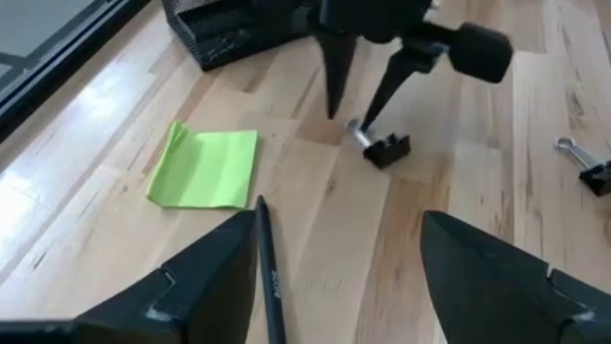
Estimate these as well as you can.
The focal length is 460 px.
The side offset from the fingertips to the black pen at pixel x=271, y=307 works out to 3 cm left.
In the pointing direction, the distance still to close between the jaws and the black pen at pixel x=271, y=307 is 13 cm.
